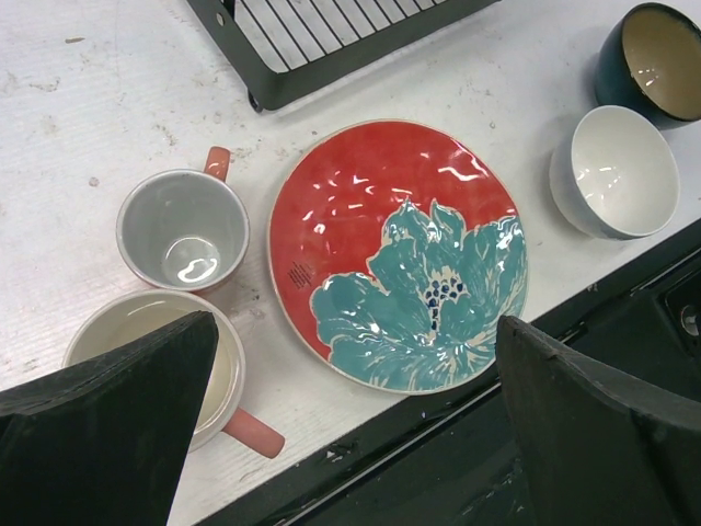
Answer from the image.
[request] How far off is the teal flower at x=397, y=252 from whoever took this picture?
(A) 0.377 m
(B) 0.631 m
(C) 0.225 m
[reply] A
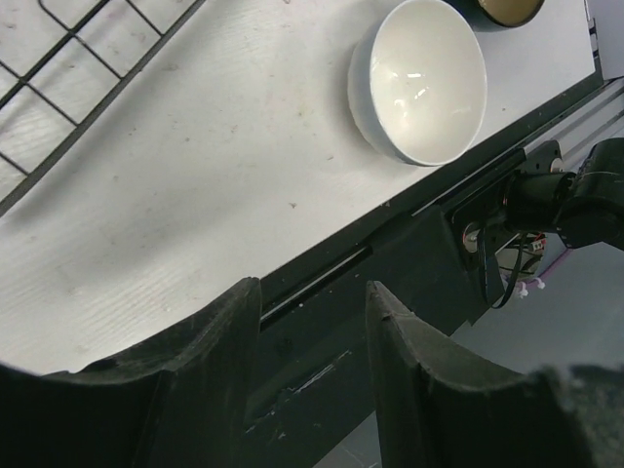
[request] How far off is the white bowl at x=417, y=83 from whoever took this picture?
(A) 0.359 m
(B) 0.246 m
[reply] A
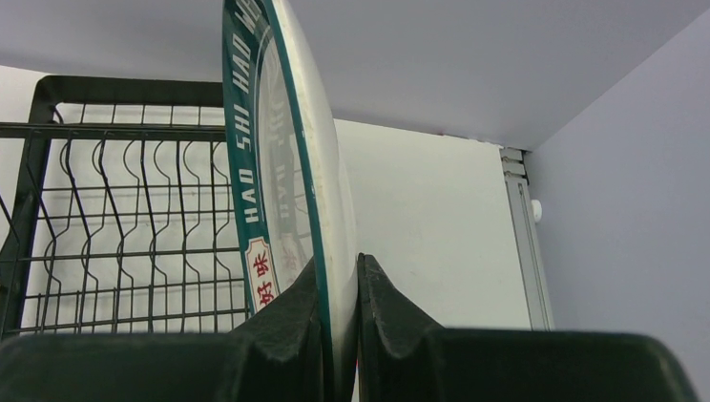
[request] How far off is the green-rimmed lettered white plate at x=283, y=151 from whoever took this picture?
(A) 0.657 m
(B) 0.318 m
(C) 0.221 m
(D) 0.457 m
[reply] C
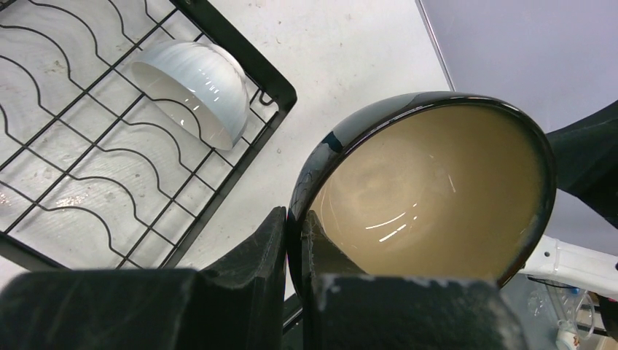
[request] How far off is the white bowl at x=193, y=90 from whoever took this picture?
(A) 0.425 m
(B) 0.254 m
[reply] B
